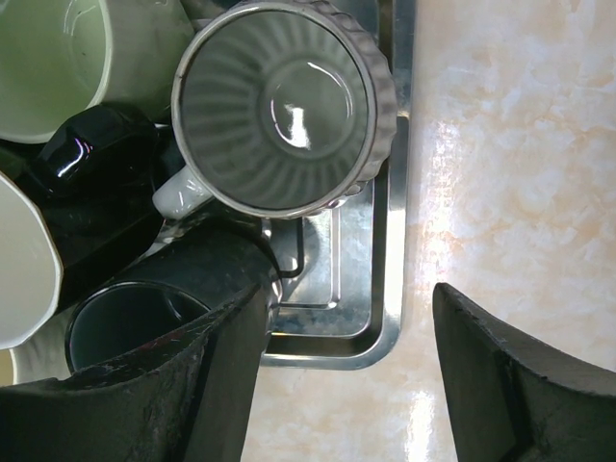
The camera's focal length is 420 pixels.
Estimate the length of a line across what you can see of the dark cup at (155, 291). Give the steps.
Physical span ≈ 10.7 cm
Opposite edges: (77, 307), (275, 268)
Apparent span = √((275 − 77)² + (307 − 268)²) = 202 px
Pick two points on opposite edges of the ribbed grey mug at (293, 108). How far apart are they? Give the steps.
Physical span ≈ 9.6 cm
Opposite edges: (172, 110), (397, 108)
Apparent span = √((397 − 172)² + (110 − 108)²) = 225 px
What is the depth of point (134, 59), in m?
0.168
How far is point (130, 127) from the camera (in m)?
0.167
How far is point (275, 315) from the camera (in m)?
0.282
